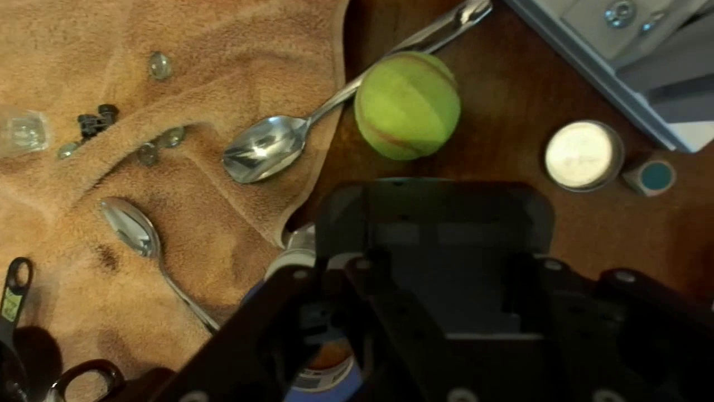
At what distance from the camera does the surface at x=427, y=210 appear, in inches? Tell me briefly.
The surface at x=427, y=210 lies at roughly 5.9 inches from the camera.
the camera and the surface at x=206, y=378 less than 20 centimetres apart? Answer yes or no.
yes
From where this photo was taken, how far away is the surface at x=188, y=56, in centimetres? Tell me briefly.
The z-distance from the camera to the surface at x=188, y=56 is 30.6 centimetres.
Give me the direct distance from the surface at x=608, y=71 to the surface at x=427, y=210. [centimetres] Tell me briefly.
Measured in 3D, the distance from the surface at x=608, y=71 to the surface at x=427, y=210 is 14.6 centimetres.
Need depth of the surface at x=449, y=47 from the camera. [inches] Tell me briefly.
In camera coordinates, the surface at x=449, y=47 has a depth of 10.7 inches.
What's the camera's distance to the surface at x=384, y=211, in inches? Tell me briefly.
In camera coordinates, the surface at x=384, y=211 has a depth of 5.9 inches.
